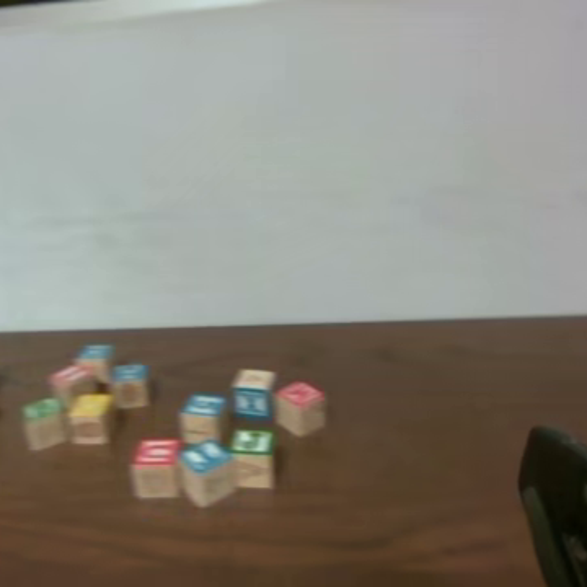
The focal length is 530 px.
> The block seen at <207, 467> — left of the gripper or not? True or false?
true
> How far ahead of your fingertips is the block seen at <207, 467>, counting only the way the gripper faces in centimetres? No need to be exact. Leave out the unit.
21
